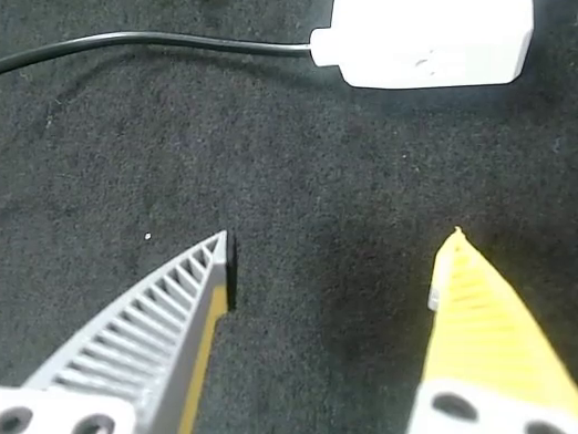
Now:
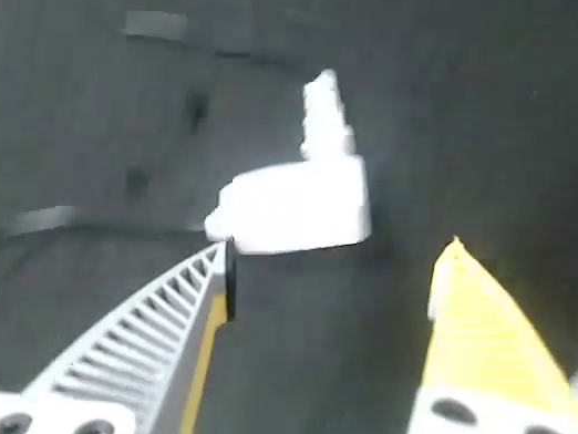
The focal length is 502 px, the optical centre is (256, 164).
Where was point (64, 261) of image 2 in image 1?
[125, 88]
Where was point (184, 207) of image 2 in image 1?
[276, 29]
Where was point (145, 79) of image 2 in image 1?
out of view
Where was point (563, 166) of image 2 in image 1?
out of view
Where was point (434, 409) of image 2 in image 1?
on the gripper
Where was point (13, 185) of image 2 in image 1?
out of view
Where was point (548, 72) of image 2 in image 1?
out of view
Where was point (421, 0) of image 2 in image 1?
out of view
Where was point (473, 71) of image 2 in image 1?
out of view
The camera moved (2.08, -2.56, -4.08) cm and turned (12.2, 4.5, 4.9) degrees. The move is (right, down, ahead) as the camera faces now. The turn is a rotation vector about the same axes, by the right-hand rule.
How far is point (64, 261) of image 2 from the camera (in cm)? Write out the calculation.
Same point in image 1: (125, 88)
Lens distortion: small
Without the rotation = (125, 88) rotated by (-12.2, -4.5, -4.9) degrees = (81, 208)
Disparity in y = 208 − 261 = -53 px
Pixels from centre = 208 − 164 = 44 px
Depth = (focal length × move down − pixels from centre × move ahead) / disparity = (502 × (-2.56) − 44 × (-4.08)) / (-53) = (-1285.12 − (-179.52)) / (-53) = -1105.6 / (-53) = 20.9 cm
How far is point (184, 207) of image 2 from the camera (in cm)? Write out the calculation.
Same point in image 1: (276, 29)
Lens distortion: small
Without the rotation = (276, 29) rotated by (-12.2, -4.5, -4.9) degrees = (230, 139)
Disparity in y = 139 − 207 = -68 px
Pixels from centre = 139 − 164 = -25 px
Depth = (focal length × move down − pixels from centre × move ahead) / disparity = (502 × (-2.56) − (-25) × (-4.08)) / (-68) = (-1285.12 − 102) / (-68) = -1387.12 / (-68) = 20.4 cm
